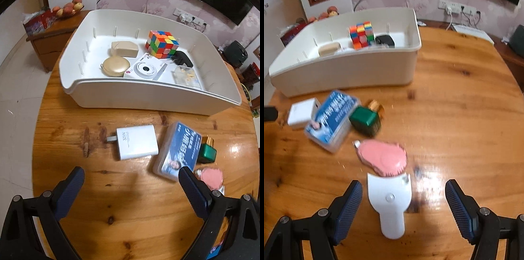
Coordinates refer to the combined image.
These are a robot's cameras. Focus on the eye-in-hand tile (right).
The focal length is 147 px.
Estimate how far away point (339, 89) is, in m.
0.243
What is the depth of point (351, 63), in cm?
18.5
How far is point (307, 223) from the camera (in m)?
0.064
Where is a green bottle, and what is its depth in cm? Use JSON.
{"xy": [365, 119], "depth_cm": 17.9}
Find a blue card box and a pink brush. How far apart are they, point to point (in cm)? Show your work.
Blue card box: pixel (332, 121), depth ≈ 18.3 cm
Pink brush: pixel (382, 159), depth ≈ 18.1 cm
Offset across the image ≈ 8.7 cm
Depth offset = 18.3 - 18.1 = 0.2 cm
Total distance = sqrt(offset across the image^2 + depth offset^2) = sqrt(8.7^2 + 0.2^2) = 8.7 cm
